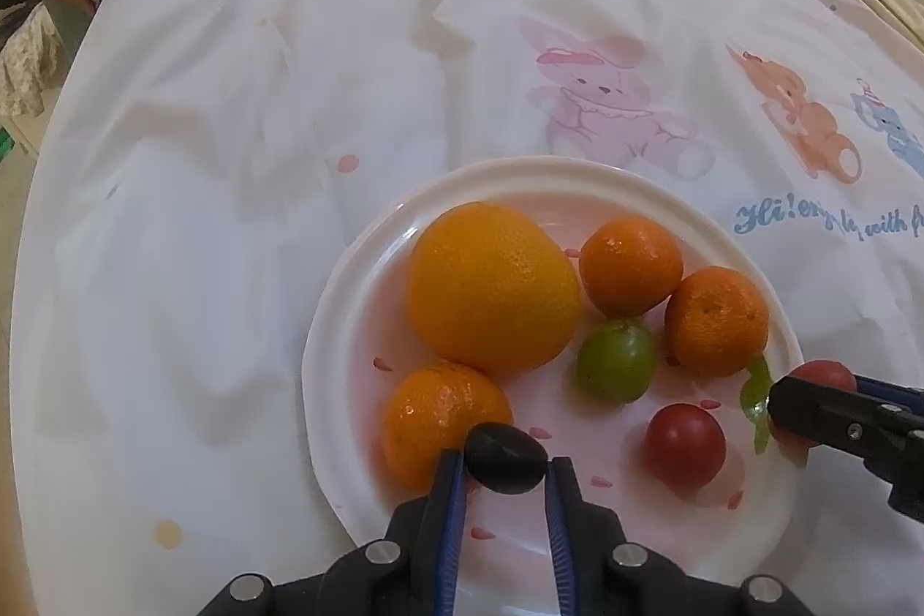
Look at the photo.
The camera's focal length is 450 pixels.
- Tell me the move, in the camera's own directions (left/right, up/down, forward/back), that brings the green fruit at (618, 355) to where the dark round fruit at (509, 461) is.
- left 1.6in; down 1.1in; back 1.9in
- I'm curious, is the green fruit at (618, 355) narrower than 3in?
- yes
- In relation to the green fruit at (618, 355), is the white cloth at (273, 35) right or left in the image?
- left
- Thinking about the dark round fruit at (509, 461), would the white cloth at (273, 35) need to go farther away from the camera or closer to the camera to end up in the same spot?
- closer
- In the wrist camera image, which vertical direction is the green fruit at (618, 355) from the white cloth at (273, 35)? Reply with down or up.
- down
